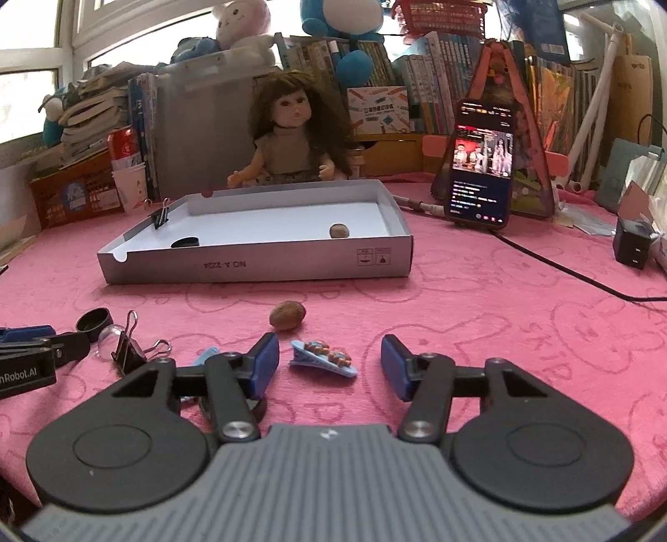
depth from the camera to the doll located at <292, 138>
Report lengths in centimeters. 48.7
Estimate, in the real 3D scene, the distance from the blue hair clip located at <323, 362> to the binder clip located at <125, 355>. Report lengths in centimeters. 11.9
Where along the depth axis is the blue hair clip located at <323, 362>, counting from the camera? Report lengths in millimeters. 152
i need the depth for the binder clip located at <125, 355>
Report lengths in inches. 6.0
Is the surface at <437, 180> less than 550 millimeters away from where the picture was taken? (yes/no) Yes
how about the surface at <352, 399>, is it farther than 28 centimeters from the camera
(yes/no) No
